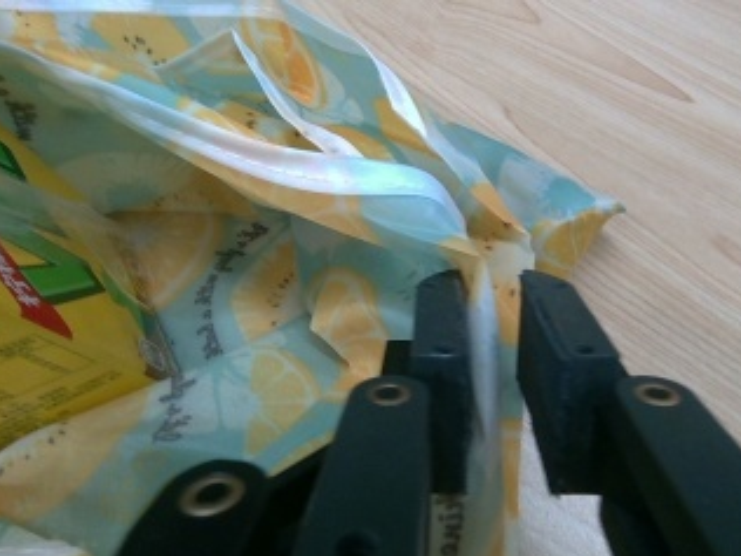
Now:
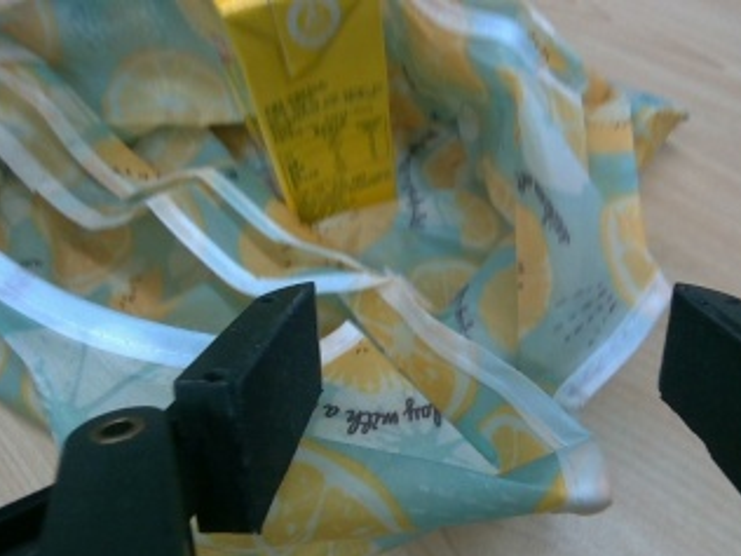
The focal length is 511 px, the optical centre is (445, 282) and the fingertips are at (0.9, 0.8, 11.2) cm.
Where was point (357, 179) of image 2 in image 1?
[51, 395]
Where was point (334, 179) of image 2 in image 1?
out of view
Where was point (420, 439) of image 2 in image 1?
out of view
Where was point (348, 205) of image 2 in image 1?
[57, 419]
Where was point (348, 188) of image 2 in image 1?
[39, 407]
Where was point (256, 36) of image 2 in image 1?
out of view
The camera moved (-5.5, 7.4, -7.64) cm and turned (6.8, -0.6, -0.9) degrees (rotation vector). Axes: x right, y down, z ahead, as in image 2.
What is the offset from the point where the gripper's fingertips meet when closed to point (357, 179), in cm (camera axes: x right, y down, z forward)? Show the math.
Match in image 1: (51, 395)
Lens distortion: small
With the camera's turn undone = (51, 395) rotated by (-6.8, 0.6, 0.9) degrees = (44, 453)
Shift in x = 44 - 357 = -313 px
Pixels from centre = 44 - 445 = -401 px
Depth = (focal length × move right - pixels from centre × move ahead) / shift = (511 × (-5.5) - (-401) × (-7.64)) / (-313) = (-2810.5 - 3063.64) / (-313) = -5874.14 / (-313) = 18.8 cm
Right of the camera = (x - centre x) × depth / focal length = (357 - 445) × 18.8 / 511 = -3.2 cm
Down from the camera = (y - centre y) × depth / focal length = (179 - 282) × 18.8 / 511 = -3.8 cm
From the fingertips = (right, down, depth) - fingertips = (-3.2, -3.8, 18.8) - (0.9, 0.8, 11.2) = (-4.1, -4.6, 7.6) cm
If I closed now, would that point be between the fingertips? no
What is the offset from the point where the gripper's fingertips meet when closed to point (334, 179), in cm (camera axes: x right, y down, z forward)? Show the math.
Match in image 1: out of view, so can't triangulate
Depth by eye ≈ 17.9 cm
Right of the camera = (x - centre x) × depth / focal length = (334 - 445) × 17.9 / 511 = -3.9 cm
Down from the camera = (y - centre y) × depth / focal length = (179 - 282) × 17.9 / 511 = -3.6 cm
From the fingertips = (right, down, depth) - fingertips = (-3.9, -3.6, 17.9) - (0.9, 0.8, 11.2) = (-4.8, -4.4, 6.7) cm
If I closed now, would that point be between the fingertips? no
